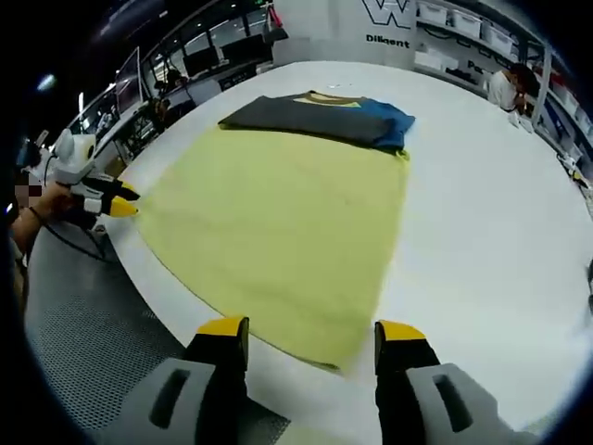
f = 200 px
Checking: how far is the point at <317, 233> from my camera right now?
165 millimeters.
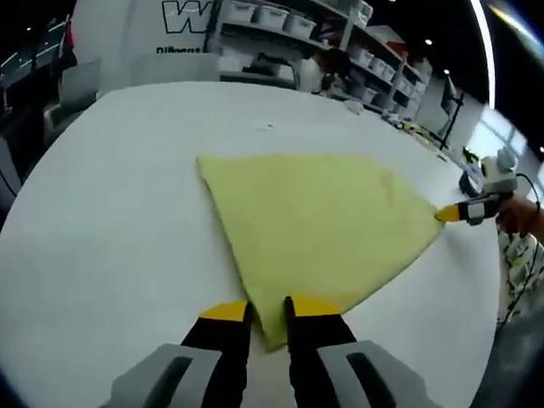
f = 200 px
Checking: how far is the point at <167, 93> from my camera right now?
498 millimeters.
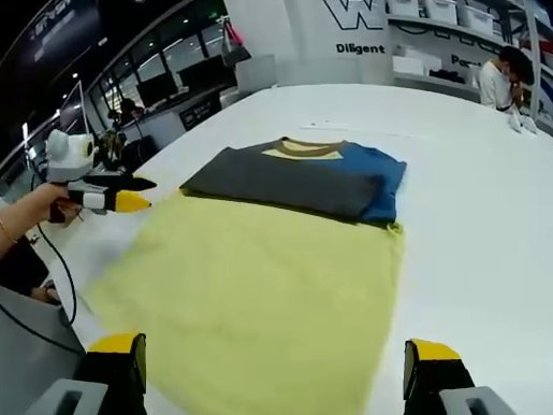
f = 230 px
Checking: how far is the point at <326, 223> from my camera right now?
249 millimeters.
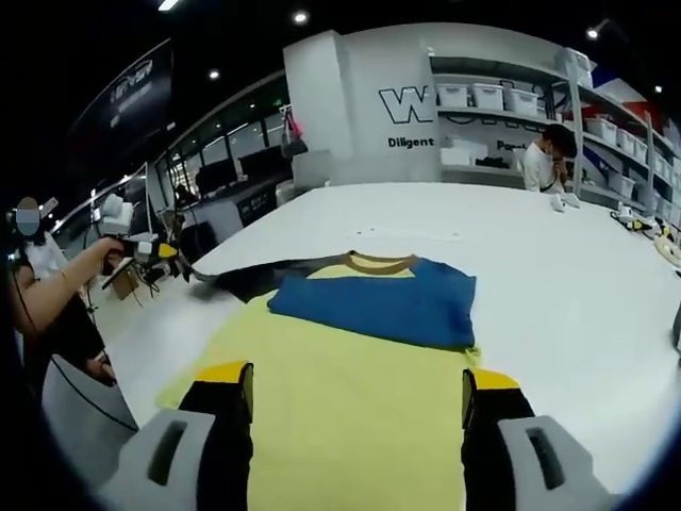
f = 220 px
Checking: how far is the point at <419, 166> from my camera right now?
2336 millimeters.
